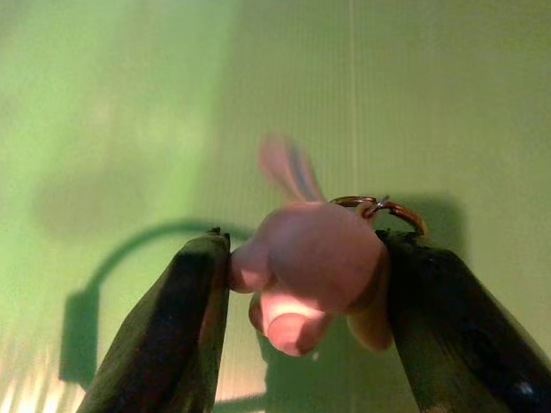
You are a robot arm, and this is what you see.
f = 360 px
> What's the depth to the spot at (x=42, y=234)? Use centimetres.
15.4 centimeters
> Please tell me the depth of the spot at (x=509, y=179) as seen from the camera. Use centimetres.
15.4 centimeters
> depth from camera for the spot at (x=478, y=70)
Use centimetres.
17.8 centimeters
